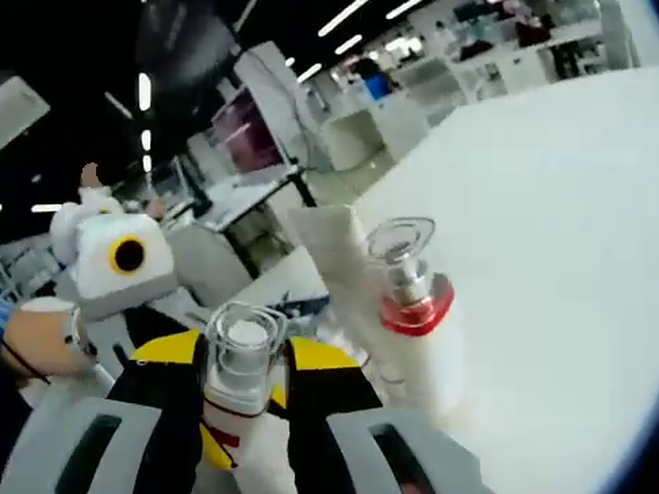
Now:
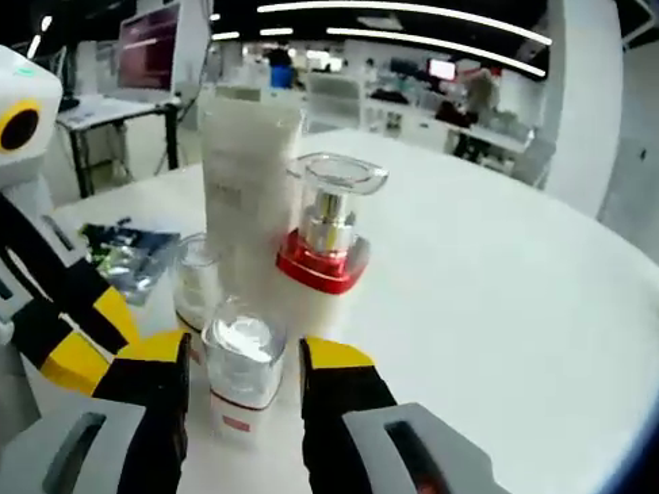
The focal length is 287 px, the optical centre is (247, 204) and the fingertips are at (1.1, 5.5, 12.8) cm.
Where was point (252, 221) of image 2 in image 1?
[356, 292]
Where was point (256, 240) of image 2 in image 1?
[364, 305]
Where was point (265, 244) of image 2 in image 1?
[372, 306]
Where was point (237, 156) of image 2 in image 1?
[326, 247]
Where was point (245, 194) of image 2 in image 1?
[345, 272]
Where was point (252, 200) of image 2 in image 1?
[351, 277]
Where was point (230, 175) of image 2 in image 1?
[328, 262]
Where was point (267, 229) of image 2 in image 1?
[367, 297]
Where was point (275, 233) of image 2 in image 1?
[375, 297]
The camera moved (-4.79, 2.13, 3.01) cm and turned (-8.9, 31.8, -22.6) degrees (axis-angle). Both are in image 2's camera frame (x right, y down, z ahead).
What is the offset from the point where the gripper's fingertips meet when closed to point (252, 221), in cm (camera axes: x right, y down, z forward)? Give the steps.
Match in image 1: (356, 292)
Lens distortion: too large to triangulate
Depth by eye ≈ 13.7 cm
Right of the camera = (x - centre x) · depth / focal length = (252 - 247) · 13.7 / 287 = 0.2 cm
Down from the camera = (y - centre y) · depth / focal length = (221 - 204) · 13.7 / 287 = 0.8 cm
Offset = (right, down, depth) - fingertips = (0.2, 0.8, 13.7) - (1.1, 5.5, 12.8) = (-0.9, -4.7, 0.9) cm
If I closed now, would that point be between the fingertips? no
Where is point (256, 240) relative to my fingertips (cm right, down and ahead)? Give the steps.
Match in image 1: (364, 305)
Lens distortion: too large to triangulate
Depth by eye ≈ 13.9 cm
Right of the camera = (x - centre x) · depth / focal length = (256 - 247) · 13.9 / 287 = 0.4 cm
Down from the camera = (y - centre y) · depth / focal length = (240 - 204) · 13.9 / 287 = 1.7 cm
Offset = (right, down, depth) - fingertips = (0.4, 1.7, 13.9) - (1.1, 5.5, 12.8) = (-0.7, -3.8, 1.1) cm
If I closed now, would that point be between the fingertips? no
